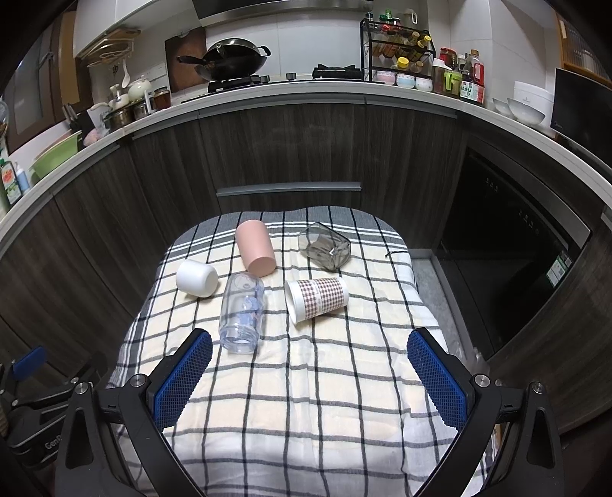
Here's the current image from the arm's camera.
Prompt: If you sort the white cup at pixel (197, 283) and the plaid paper cup at pixel (316, 300) by x ascending, which is at index 0, the plaid paper cup at pixel (316, 300) or the white cup at pixel (197, 283)?
Response: The white cup.

Prompt: If the white cup at pixel (197, 283) were moved to the other side of the plaid paper cup at pixel (316, 300), which way would it travel in the picture, right or left?
Response: Right.

